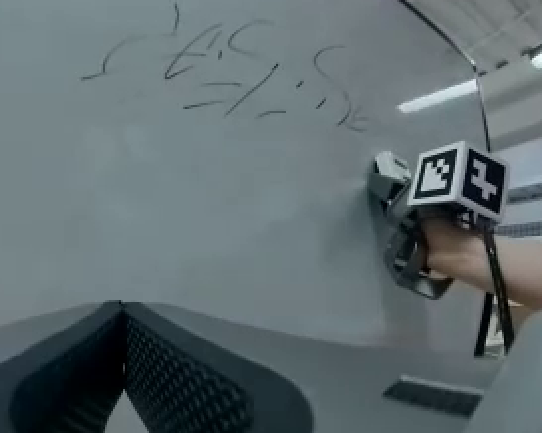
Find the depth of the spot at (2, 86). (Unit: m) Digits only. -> 0.197
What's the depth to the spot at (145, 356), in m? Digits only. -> 0.093
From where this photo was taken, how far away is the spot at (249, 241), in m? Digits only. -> 0.369
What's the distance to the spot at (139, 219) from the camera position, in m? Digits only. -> 0.290
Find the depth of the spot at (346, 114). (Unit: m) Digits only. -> 0.488
